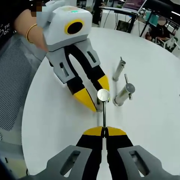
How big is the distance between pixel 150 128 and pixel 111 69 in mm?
200

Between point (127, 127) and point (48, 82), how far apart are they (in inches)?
8.87

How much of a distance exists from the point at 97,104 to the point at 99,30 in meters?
0.444

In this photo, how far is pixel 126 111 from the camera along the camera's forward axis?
0.162 m

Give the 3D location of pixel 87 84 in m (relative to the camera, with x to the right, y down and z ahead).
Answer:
(-0.006, -0.014, 0.195)

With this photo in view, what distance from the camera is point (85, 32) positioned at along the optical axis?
0.102m

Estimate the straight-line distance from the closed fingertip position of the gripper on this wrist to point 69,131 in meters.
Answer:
0.072

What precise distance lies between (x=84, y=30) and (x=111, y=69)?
14.7 cm

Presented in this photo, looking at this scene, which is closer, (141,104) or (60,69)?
(60,69)

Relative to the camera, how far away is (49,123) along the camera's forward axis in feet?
0.487

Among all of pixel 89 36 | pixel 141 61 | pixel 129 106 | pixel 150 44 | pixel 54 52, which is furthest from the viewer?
pixel 150 44

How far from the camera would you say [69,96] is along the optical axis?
179 mm

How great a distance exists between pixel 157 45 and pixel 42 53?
780 millimetres

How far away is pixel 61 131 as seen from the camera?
14.1 centimetres

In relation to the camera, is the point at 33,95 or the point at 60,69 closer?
the point at 60,69

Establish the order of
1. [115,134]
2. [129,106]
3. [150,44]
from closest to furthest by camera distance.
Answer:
[115,134] → [129,106] → [150,44]

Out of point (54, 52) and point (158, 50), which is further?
point (158, 50)

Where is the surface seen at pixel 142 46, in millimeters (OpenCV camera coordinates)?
(279, -242, 317)

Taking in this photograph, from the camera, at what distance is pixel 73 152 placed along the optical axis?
4.8cm

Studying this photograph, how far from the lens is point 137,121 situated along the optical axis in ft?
0.491

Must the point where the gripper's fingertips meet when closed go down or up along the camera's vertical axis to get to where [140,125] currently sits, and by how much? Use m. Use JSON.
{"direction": "down", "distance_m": 0.021}

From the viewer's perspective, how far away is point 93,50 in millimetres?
136

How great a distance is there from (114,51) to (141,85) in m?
0.163

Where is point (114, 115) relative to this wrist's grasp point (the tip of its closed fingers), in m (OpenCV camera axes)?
(0.030, -0.009, 0.036)

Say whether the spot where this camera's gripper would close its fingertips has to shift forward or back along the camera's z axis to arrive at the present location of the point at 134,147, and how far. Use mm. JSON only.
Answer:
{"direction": "back", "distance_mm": 78}

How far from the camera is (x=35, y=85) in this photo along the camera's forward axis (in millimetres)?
192

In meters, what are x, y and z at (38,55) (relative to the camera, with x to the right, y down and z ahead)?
(-0.219, -0.140, 0.252)
